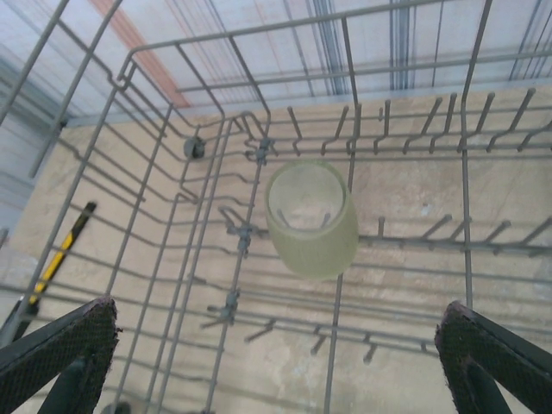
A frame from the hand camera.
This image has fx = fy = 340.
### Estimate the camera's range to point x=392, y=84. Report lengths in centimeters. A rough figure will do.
Approx. 45cm

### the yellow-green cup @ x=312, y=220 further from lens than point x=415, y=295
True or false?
False

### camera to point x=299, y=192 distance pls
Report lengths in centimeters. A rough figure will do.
Approx. 23cm

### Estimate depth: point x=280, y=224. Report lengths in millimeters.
Approx. 230mm

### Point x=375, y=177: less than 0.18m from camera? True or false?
False

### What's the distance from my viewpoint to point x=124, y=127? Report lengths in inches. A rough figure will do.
Approx. 23in

